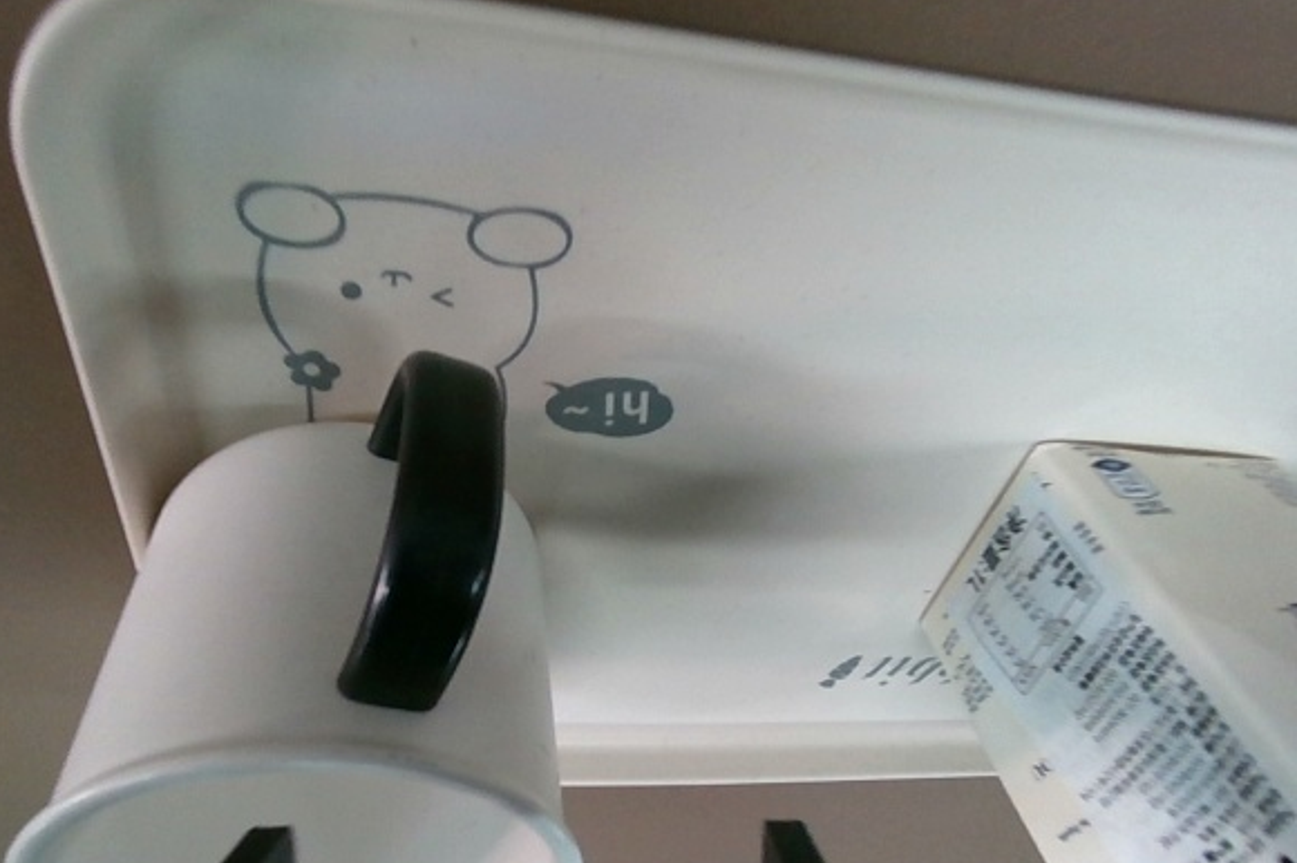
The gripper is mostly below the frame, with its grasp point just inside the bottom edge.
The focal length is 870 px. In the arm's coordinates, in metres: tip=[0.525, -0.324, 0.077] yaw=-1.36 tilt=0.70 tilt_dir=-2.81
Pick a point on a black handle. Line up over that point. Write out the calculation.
Black handle: pixel (439, 421)
Going straight down, the gripper lands at: (534, 849)
Gap right in the picture ≈ -0.008 m
Gap up in the picture ≈ 0.078 m
Picture right, in the arm's axes = (cos(yaw), sin(yaw)) = (cos(-1.36), sin(-1.36)) = (0.209, -0.978)
Picture up, in the arm's axes = (-sin(yaw), cos(yaw)) = (0.978, 0.209)
Move = gap right × picture right + gap up × picture up = -0.008 × (0.209, -0.978) + 0.078 × (0.978, 0.209) = (0.075, 0.024) m
Goal = tip + move = (0.525, -0.324) + (0.075, 0.024) = (0.600, -0.300) m
Distance to move = √(0.075² + 0.024²) = 0.079 m
Lined up to begin with (within 0.02 m)? 0.079 ≥ 0.02, so no
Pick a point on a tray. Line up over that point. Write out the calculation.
Tray: pixel (783, 294)
Going straight down, the gripper lands at: (534, 849)
Gap right in the picture ≈ 0.059 m
Gap up in the picture ≈ 0.069 m
Picture right, in the arm's axes = (cos(yaw), sin(yaw)) = (cos(-1.36), sin(-1.36)) = (0.209, -0.978)
Picture up, in the arm's axes = (-sin(yaw), cos(yaw)) = (0.978, 0.209)
Move = gap right × picture right + gap up × picture up = 0.059 × (0.209, -0.978) + 0.069 × (0.978, 0.209) = (0.080, -0.043) m
Goal = tip + move = (0.525, -0.324) + (0.080, -0.043) = (0.605, -0.367) m
Distance to move = √(0.080² + (-0.043)²) = 0.091 m
Lined up to begin with (within 0.02 m)? 0.091 ≥ 0.02, so no
